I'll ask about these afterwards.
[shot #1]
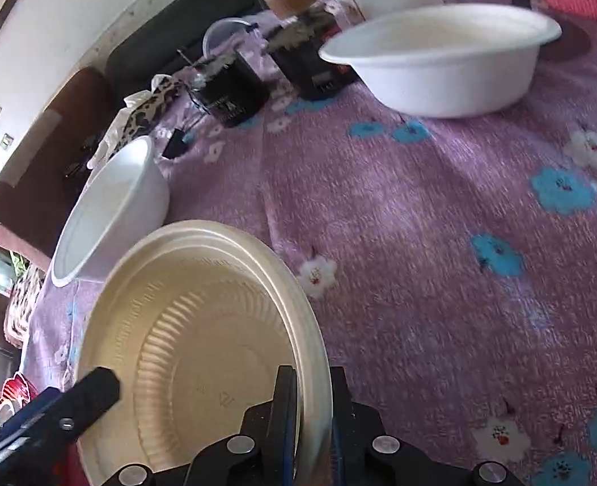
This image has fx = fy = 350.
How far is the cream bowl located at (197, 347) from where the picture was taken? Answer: About 0.154 m.
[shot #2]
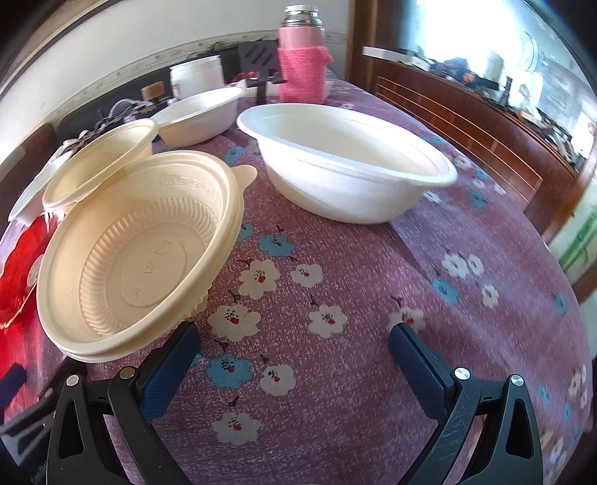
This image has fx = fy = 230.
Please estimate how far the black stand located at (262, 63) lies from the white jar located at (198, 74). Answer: ~0.098 m
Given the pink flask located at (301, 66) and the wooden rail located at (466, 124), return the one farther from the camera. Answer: It's the wooden rail.
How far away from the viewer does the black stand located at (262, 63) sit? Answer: Approximately 0.238 m.
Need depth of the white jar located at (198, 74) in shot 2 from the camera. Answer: Depth: 0.241 m.
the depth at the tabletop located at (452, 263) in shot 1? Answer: Somewhere near 0.136 m.
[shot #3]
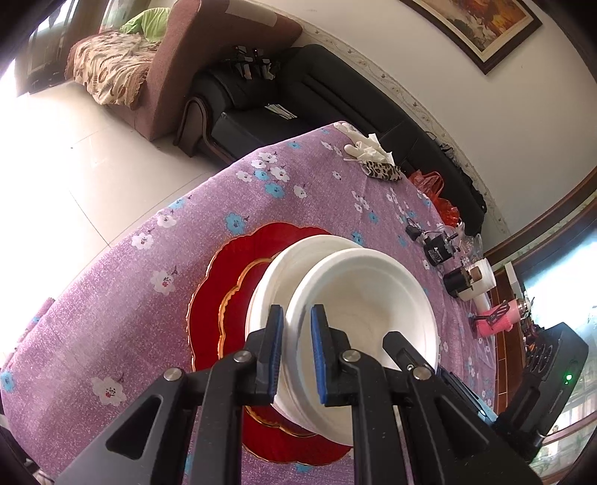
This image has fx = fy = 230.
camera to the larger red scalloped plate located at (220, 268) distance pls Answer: I'd estimate 0.150 m.
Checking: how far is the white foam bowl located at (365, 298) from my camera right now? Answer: The camera is 0.147 m from the white foam bowl located at (365, 298).
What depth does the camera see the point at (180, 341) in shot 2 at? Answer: Maybe 0.089 m.
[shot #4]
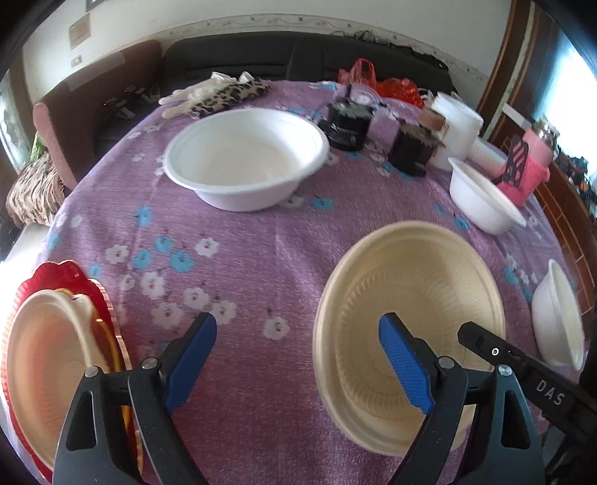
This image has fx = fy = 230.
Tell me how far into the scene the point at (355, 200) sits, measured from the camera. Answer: 0.226 m from the camera.
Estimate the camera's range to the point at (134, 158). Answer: It's roughly 0.244 m from the lens.
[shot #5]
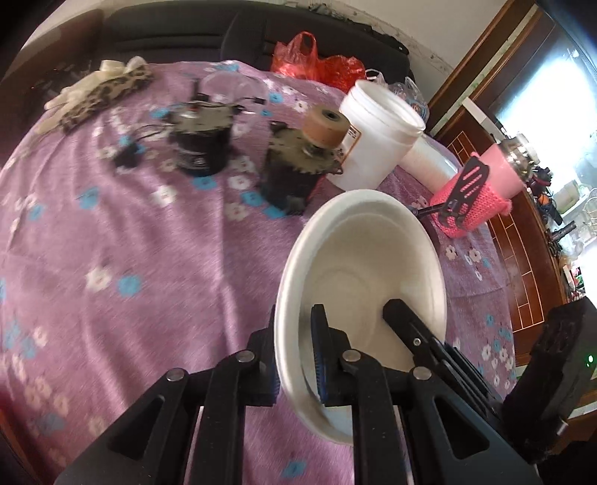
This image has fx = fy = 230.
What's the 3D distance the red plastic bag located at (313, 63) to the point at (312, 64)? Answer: That's roughly 0.009 m.
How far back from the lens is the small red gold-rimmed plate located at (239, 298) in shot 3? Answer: Somewhere near 0.161 m.
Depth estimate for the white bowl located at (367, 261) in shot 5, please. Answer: The camera is 0.141 m from the white bowl located at (367, 261) in shot 5.
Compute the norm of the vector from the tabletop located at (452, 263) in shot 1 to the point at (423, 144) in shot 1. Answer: Around 0.071 m, point to point.
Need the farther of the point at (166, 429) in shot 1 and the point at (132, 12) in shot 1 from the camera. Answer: Probably the point at (132, 12) in shot 1.
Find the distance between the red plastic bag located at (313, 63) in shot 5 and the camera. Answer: 0.637 m, roughly.
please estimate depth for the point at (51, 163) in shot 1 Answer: 1.159 m.
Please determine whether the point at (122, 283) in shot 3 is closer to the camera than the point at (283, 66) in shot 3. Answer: Yep
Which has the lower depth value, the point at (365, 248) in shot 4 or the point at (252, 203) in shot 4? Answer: The nearer one is the point at (365, 248) in shot 4.
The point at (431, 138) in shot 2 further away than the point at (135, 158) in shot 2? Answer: Yep
